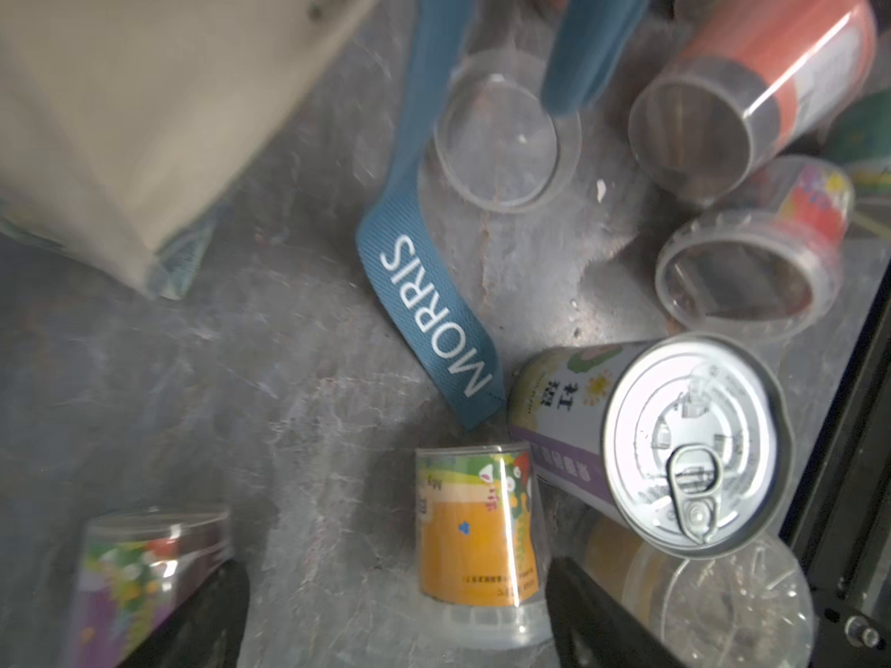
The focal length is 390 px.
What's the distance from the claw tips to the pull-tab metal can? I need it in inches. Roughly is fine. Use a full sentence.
The pull-tab metal can lies roughly 4 inches from the fingertips.
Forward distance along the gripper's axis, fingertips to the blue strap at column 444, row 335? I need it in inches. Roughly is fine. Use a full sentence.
Looking down the gripper's axis, the fingertips are behind the blue strap at column 444, row 335 by 5 inches.
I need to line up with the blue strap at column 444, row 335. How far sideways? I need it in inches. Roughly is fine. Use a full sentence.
The off-center distance of the blue strap at column 444, row 335 from the gripper centerline is 1 inch right.
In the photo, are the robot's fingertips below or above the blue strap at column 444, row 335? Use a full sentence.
The robot's fingertips appear below the blue strap at column 444, row 335 in the photo.
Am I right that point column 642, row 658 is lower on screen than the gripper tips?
Yes.
